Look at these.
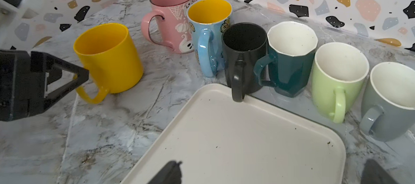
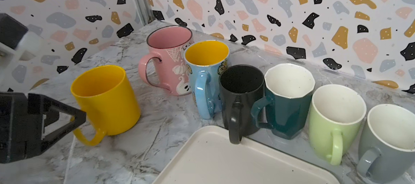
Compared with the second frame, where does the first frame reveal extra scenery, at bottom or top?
bottom
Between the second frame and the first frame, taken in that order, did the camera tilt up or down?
down
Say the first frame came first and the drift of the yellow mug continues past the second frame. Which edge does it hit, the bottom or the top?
the bottom
